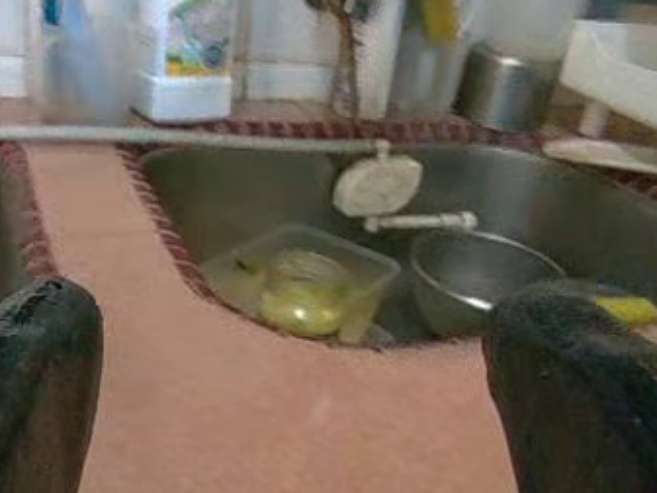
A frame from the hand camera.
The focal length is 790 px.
1. So how far is pixel (423,153) from pixel (583,210)?
a) 14.4 cm
b) 4.2 cm
c) 26.8 cm
d) 7.7 cm
a)
2. So how far is pixel (200,490) from pixel (200,196)?
a) 22.5 cm
b) 38.9 cm
b)
3. So how far is pixel (609,378) from pixel (114,51)?
a) 54.4 cm
b) 33.4 cm
c) 20.5 cm
d) 88.5 cm
a)
4. Is pixel (114,51) less than 38 cm away from where the picture was taken?
a) No
b) Yes
a)
